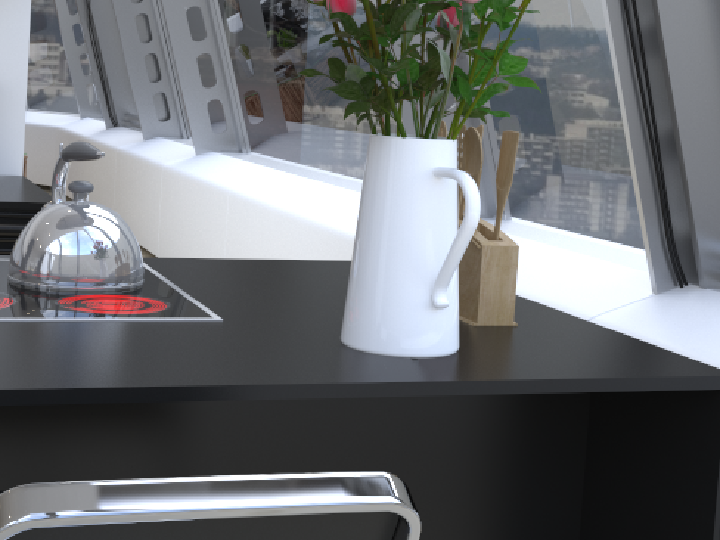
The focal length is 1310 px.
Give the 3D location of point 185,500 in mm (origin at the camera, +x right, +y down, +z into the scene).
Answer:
(-150, 196, 1132)

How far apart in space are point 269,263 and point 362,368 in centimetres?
89

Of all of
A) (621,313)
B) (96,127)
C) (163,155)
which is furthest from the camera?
(96,127)

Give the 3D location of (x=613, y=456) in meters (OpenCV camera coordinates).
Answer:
(0.38, 0.28, 2.01)

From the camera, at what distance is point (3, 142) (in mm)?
4056

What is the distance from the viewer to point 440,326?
5.70 feet

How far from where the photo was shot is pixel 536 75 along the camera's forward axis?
4.44 m

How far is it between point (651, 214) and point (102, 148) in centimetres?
715

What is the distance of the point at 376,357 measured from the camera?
1.72 metres

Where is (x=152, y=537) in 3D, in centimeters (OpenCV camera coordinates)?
(-18, 23, 117)

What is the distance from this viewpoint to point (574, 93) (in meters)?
4.24

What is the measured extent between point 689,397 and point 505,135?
1.60 feet

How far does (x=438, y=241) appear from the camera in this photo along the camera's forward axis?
1725 mm

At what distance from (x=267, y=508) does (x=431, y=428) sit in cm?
85

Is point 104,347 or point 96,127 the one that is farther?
point 96,127

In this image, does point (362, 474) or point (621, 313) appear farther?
point (621, 313)

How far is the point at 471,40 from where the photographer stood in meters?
1.77

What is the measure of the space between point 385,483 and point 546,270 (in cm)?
283

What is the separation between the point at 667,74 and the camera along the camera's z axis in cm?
335

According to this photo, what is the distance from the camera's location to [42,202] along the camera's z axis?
3327mm

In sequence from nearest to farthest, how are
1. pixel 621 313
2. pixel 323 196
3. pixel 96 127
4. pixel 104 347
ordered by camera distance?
pixel 104 347
pixel 621 313
pixel 323 196
pixel 96 127

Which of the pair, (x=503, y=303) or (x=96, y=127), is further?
(x=96, y=127)

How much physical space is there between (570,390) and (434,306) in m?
0.20
